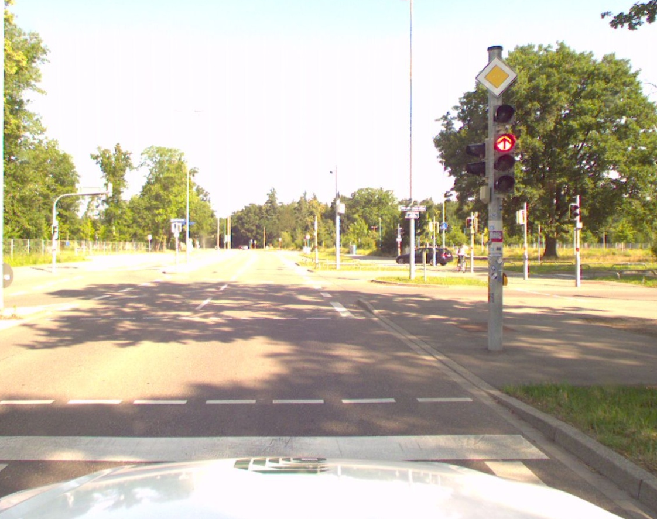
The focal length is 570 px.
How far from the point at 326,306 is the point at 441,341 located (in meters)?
5.43

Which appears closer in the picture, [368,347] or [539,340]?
[368,347]

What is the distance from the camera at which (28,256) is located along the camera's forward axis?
4895cm

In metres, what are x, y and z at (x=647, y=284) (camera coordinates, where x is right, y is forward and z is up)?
(12.45, 23.97, -0.92)

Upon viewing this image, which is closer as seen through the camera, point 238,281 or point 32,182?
point 238,281

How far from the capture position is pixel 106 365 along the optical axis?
7.07 m

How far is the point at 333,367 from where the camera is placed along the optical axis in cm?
716

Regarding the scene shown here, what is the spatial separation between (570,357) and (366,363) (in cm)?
267

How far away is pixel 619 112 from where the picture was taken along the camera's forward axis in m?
50.7

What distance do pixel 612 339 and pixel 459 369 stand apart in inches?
135

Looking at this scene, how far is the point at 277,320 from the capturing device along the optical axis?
11.5 metres

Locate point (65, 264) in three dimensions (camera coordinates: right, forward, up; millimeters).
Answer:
(-22043, 45281, -439)

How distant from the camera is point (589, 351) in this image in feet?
27.1

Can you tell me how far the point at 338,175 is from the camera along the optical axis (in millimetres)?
33309

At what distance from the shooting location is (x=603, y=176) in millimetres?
48225

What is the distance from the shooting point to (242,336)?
9425 mm

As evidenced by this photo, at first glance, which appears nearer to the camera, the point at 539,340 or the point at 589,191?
the point at 539,340

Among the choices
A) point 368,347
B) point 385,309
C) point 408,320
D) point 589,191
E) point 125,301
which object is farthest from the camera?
point 589,191

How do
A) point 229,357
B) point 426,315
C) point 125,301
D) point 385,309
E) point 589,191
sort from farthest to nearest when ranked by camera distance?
point 589,191
point 125,301
point 385,309
point 426,315
point 229,357

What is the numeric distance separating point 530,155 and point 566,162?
3284mm

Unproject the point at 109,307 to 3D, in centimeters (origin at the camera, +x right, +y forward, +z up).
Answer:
(-562, 1394, -120)

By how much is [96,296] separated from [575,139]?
41.5 m

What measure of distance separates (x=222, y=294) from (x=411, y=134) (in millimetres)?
11004
